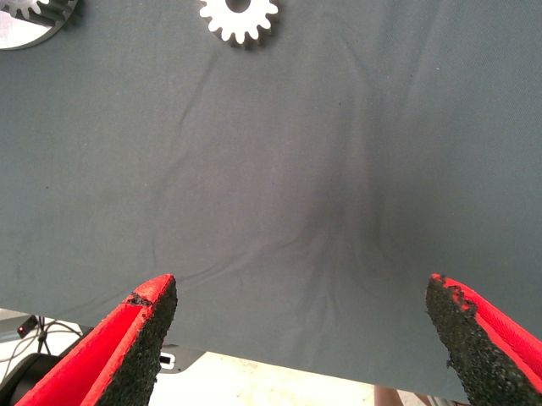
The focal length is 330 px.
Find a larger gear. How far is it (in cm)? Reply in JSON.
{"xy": [235, 27], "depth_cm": 20.3}
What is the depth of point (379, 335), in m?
0.307
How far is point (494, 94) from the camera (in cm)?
24.0
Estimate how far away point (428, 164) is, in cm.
25.6
